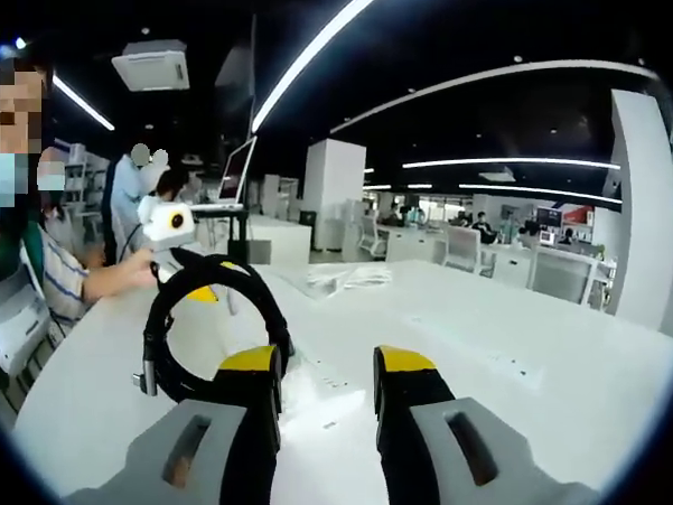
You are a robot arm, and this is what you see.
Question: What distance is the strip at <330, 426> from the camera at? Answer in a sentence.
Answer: The strip at <330, 426> is at a depth of 17.4 centimetres.

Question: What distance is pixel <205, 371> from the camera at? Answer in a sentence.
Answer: Pixel <205, 371> is at a depth of 21.6 centimetres.

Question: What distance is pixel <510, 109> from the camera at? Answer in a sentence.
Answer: Pixel <510, 109> is at a depth of 220.4 centimetres.

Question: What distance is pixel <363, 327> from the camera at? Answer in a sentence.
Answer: Pixel <363, 327> is at a depth of 39.0 centimetres.

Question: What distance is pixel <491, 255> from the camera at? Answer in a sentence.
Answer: Pixel <491, 255> is at a depth of 200.8 centimetres.

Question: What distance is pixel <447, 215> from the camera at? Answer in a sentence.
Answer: Pixel <447, 215> is at a depth of 491.9 centimetres.

